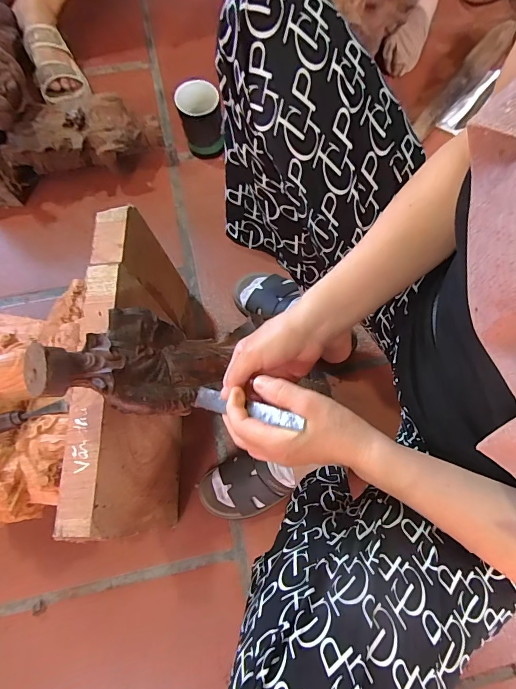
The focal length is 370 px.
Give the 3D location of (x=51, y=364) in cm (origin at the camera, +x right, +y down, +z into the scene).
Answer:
(-17.5, 2.4, 35.1)

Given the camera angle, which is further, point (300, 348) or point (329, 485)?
point (329, 485)

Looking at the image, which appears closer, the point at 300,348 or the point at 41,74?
the point at 300,348

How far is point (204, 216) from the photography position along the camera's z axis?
767mm

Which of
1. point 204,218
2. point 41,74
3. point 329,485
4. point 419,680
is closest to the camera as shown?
point 419,680

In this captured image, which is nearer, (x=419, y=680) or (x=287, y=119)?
(x=419, y=680)

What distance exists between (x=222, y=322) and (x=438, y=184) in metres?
0.447

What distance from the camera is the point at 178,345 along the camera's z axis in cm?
45.1

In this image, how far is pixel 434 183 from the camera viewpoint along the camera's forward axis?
0.330m

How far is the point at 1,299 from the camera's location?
765mm

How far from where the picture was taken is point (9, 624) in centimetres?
53.8

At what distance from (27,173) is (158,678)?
0.873 meters

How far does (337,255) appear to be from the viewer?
0.422 metres

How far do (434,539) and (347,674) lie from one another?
0.132 metres

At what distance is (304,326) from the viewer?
1.151ft

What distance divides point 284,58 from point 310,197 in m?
0.108

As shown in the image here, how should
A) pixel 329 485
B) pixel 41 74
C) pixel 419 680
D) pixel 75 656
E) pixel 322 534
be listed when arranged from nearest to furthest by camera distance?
1. pixel 419 680
2. pixel 322 534
3. pixel 329 485
4. pixel 75 656
5. pixel 41 74

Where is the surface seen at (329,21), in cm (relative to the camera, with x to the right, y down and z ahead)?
(6.7, -27.2, 36.6)

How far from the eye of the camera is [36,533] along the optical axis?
582 millimetres

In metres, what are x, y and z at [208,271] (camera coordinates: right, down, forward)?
(-0.084, -0.123, 0.741)

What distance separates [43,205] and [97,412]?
1.897 feet

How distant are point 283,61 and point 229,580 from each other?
0.635 meters

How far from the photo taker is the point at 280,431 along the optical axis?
314mm
